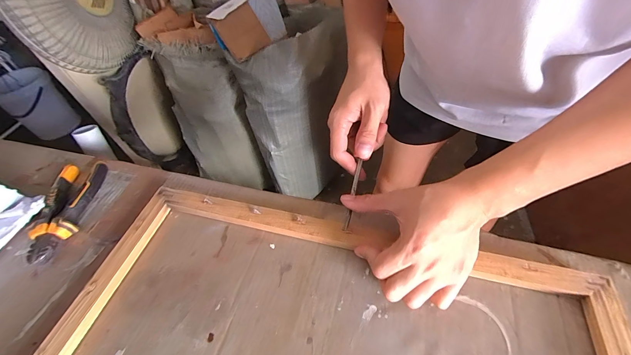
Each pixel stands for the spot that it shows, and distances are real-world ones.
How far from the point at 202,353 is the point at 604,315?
0.36 meters

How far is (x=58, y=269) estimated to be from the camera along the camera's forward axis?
0.32 m

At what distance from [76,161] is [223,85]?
0.58 m

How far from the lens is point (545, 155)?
0.804ft

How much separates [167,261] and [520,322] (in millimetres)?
363

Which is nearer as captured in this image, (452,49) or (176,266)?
(452,49)

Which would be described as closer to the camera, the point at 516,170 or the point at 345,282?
the point at 516,170

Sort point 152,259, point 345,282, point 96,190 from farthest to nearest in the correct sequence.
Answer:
point 96,190 > point 152,259 > point 345,282

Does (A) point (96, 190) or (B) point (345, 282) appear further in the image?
(A) point (96, 190)

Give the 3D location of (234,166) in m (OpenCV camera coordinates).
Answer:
(-0.328, -0.043, 1.142)

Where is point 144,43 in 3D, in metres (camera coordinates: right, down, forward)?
(-0.533, -0.418, 0.884)

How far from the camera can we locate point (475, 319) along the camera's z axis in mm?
265

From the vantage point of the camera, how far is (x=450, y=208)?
263 millimetres

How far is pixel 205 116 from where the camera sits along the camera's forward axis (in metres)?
0.94

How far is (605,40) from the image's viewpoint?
0.22 m

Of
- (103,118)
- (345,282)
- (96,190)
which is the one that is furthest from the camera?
(103,118)

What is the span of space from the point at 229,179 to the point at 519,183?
3.509 feet

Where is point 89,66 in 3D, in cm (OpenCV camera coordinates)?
(-72.8, -35.8, 91.4)

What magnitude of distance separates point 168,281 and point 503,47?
384 mm

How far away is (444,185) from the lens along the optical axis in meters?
0.28

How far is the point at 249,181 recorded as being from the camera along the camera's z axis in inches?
47.05

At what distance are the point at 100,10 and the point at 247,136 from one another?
0.56 meters

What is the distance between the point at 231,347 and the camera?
26.4 centimetres
